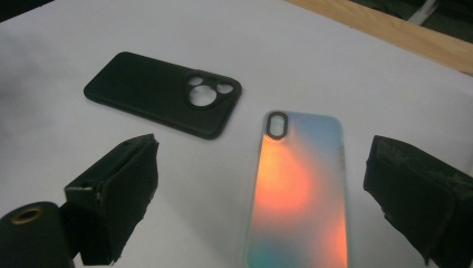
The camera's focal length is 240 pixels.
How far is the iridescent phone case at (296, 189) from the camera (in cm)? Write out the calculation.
Actual span ~ 7.5 cm
Edges: (254, 189), (345, 189)
Span in pixels = 345 - 254 = 91 px
Distance = focal length * actual span / span in pixels = 240 * 7.5 / 91 = 19.8 cm
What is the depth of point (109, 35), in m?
0.33
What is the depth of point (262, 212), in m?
0.20
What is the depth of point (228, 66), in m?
0.29
